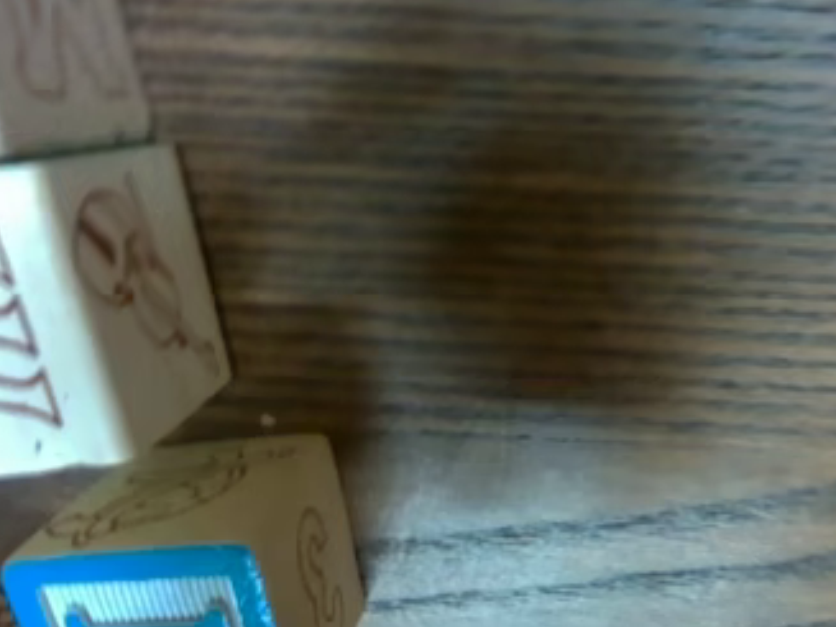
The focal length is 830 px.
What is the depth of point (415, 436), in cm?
11.6
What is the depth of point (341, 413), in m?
0.115
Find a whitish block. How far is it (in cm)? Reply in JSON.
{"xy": [187, 595], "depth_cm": 9.1}
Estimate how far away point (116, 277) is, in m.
0.086
